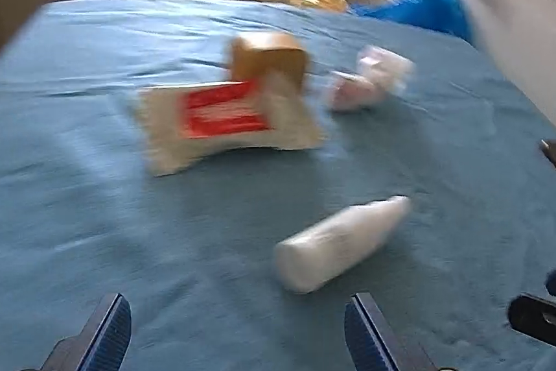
[request] Looking at the white plastic bottle, how wide is it? Tell me briefly.
[reply] 1.2 inches wide.
[request] Which has more distance from the camera: the red label or the white plastic bottle? Tell me briefly.
[reply] The red label, by depth.
[request] What's the distance to the crumpled white wad from the camera position? Answer in a sentence.
[reply] I'd estimate 13.3 inches.
[request] How far into the scene is the tan cardboard box, counting from the camera? Tell me briefly.
[reply] 11.3 inches or so.
